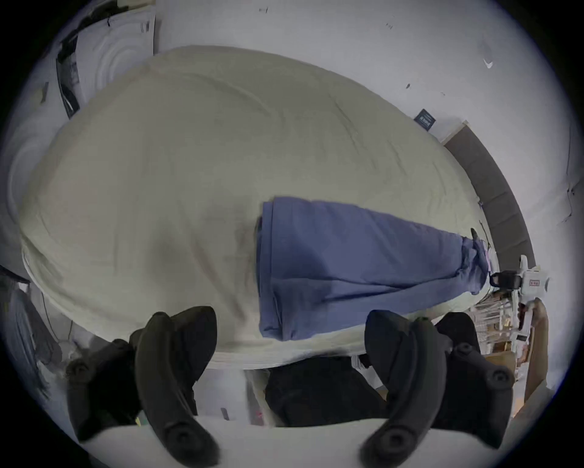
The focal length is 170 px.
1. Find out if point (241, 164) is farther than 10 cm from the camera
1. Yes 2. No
1
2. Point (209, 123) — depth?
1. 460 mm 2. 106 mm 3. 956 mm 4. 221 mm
4
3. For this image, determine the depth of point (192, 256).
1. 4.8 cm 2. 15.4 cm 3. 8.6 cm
2
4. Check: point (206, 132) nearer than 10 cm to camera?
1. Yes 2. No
2
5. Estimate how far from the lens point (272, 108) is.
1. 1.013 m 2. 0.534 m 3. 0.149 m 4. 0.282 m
4
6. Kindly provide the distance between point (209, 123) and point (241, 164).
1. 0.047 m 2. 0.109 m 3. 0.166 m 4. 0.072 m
2
